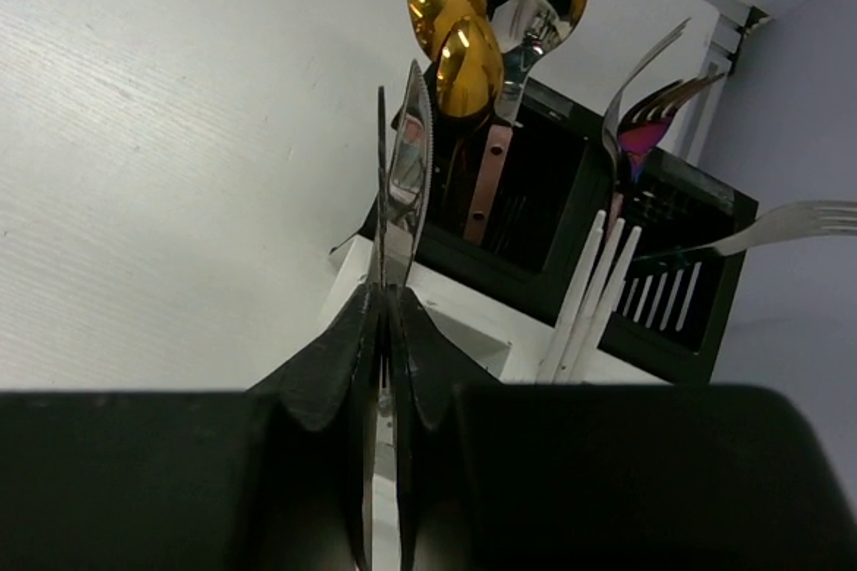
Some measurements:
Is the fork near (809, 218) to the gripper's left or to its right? right
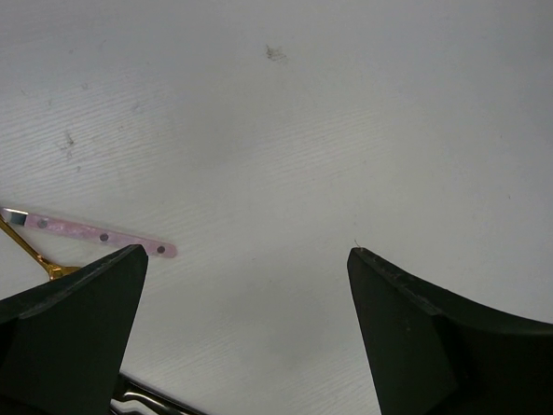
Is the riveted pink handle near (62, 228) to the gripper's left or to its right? left
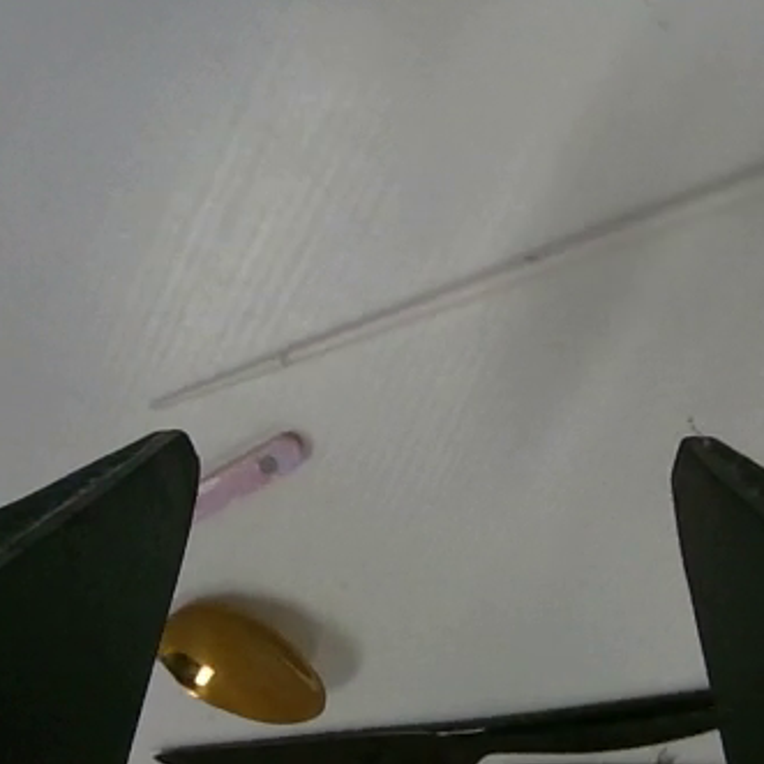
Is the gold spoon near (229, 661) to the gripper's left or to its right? left
